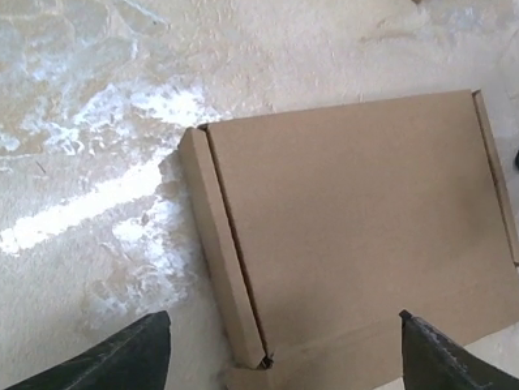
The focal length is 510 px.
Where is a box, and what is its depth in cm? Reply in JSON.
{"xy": [343, 215], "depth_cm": 18.6}
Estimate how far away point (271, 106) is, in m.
0.209
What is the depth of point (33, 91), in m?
0.169
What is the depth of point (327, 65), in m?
0.224
